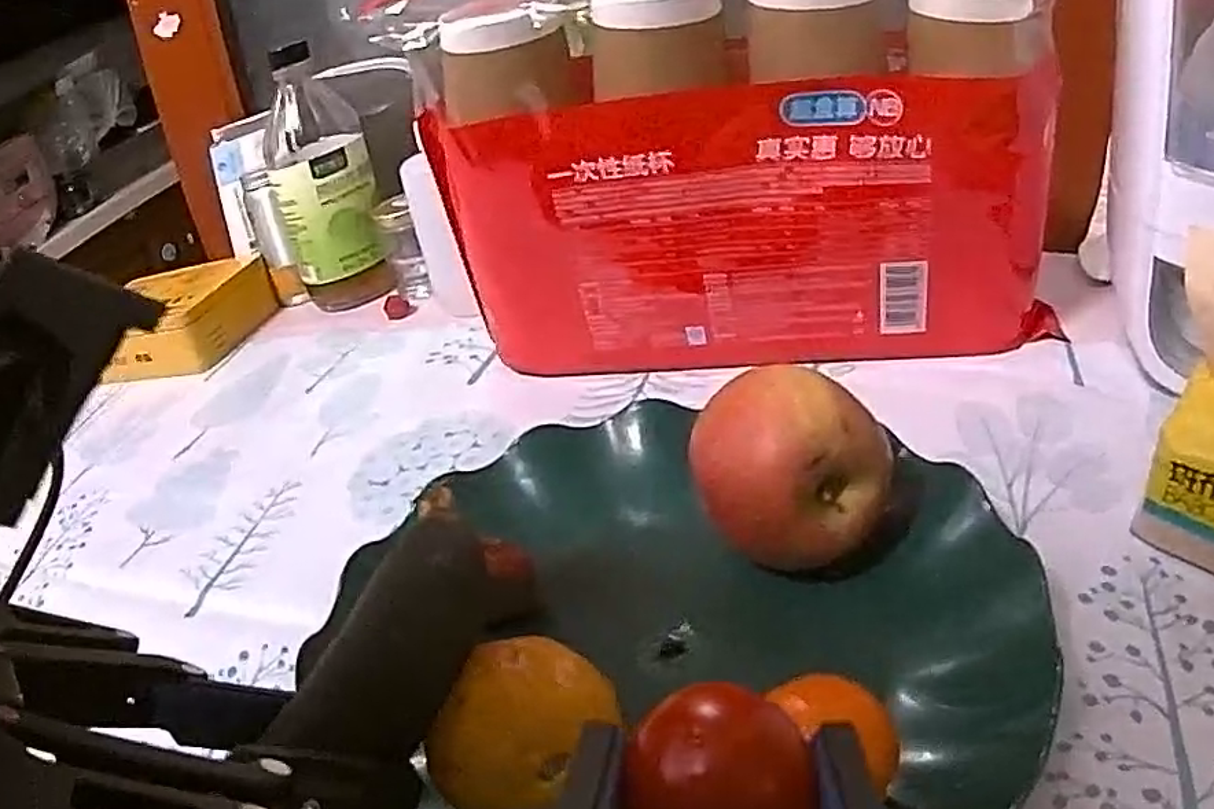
If air were blown at the apple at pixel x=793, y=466 from the outside inward toward the photo's middle, which way would the apple be pushed, right or left?
A) right
B) left
=> B) left
Would a depth camera at this viewpoint give the red tomato at pixel x=716, y=782 a greater depth reading than the apple?
A) yes
B) no
=> B) no
In a depth map where nearer surfaces are rendered brighter, which of the red tomato at pixel x=716, y=782 or the apple would appear brighter?
A) the red tomato
B) the apple
=> A) the red tomato
To set a cup down as far from the crowded dark green scalloped plate at pixel x=937, y=621 as possible, which side of the image should it go on, right or left?
A) right
B) left
=> B) left
If this photo were flipped vertically, which side would the apple be on, right or left?
A) left
B) right
=> B) right
